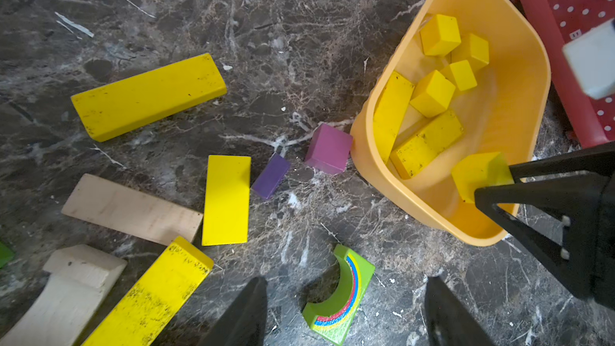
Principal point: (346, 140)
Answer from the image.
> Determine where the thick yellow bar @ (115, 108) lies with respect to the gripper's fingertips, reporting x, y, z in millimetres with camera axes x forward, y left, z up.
(83, 156, 72)
